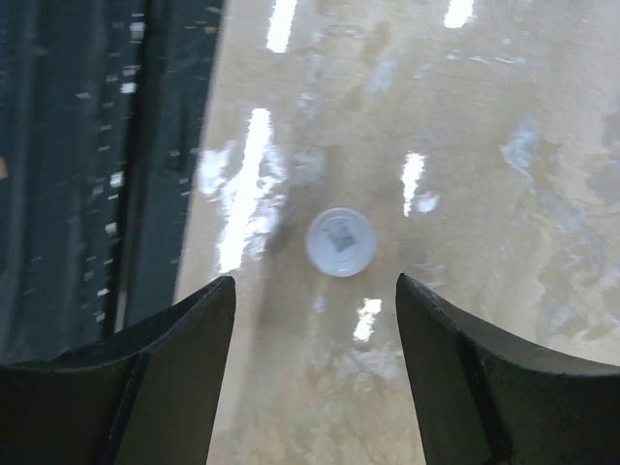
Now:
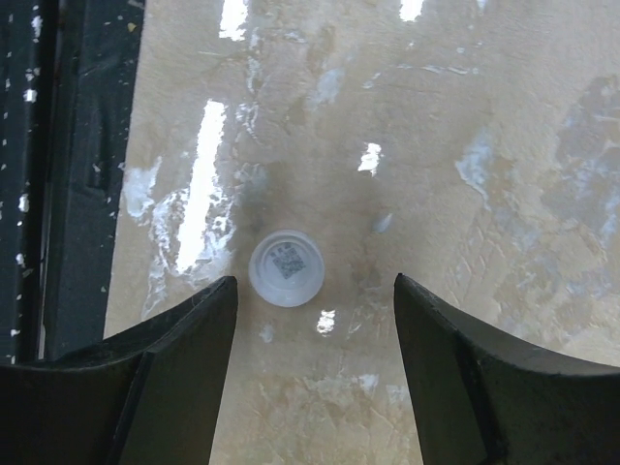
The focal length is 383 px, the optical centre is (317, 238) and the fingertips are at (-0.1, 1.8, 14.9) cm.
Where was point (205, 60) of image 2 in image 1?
[275, 55]
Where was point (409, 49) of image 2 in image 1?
[458, 42]
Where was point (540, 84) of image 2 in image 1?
[586, 71]
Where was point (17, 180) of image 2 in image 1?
[114, 160]
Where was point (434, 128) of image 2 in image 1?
[481, 114]
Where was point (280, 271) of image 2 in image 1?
[333, 246]
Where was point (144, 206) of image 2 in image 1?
[214, 185]
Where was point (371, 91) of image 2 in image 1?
[421, 80]
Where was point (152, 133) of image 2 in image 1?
[226, 120]
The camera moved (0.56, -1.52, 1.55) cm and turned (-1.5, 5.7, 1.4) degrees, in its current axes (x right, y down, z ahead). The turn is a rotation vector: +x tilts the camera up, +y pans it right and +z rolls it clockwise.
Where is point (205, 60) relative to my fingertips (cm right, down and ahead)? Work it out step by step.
Same point in image 1: (275, 55)
Lens distortion: small
Corrected for the turn = (275, 55) rotated by (1.5, -5.7, -1.4) degrees = (230, 41)
Parallax in x = 230 - 205 = 25 px
Pixels from centre = 230 - 317 = -87 px
Depth = (focal length × move right - pixels from centre × move ahead) / parallax = (383 × 0.56 - (-87) × 1.55) / 25 = (214.48 - (-134.85)) / 25 = 349.33 / 25 = 14.0 cm
Right of the camera = (x - centre x) × depth / focal length = (205 - 317) × 14.0 / 383 = -4.1 cm
Down from the camera = (y - centre y) × depth / focal length = (60 - 238) × 14.0 / 383 = -6.5 cm
Offset = (right, down, depth) - fingertips = (-4.1, -6.5, 14.0) - (-0.1, 1.8, 14.9) = (-4.0, -8.3, -0.9) cm
Between the fingers? no
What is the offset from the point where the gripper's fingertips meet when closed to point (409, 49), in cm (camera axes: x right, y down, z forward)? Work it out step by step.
Same point in image 1: (458, 42)
Lens distortion: small
Corrected for the turn = (458, 42) rotated by (1.5, -5.7, -1.4) degrees = (413, 32)
Parallax in y = 32 - 49 = -17 px
Pixels from centre = 32 - 238 = -206 px
Depth = (focal length × move down - pixels from centre × move ahead) / parallax = (383 × (-1.52) - (-206) × 1.55) / (-17) = (-582.16 - (-319.3)) / (-17) = -262.86 / (-17) = 15.5 cm
Right of the camera = (x - centre x) × depth / focal length = (409 - 317) × 15.5 / 383 = 3.7 cm
Down from the camera = (y - centre y) × depth / focal length = (49 - 238) × 15.5 / 383 = -7.6 cm
Offset = (right, down, depth) - fingertips = (3.7, -7.6, 15.5) - (-0.1, 1.8, 14.9) = (3.8, -9.4, 0.6) cm
Between the fingers? no
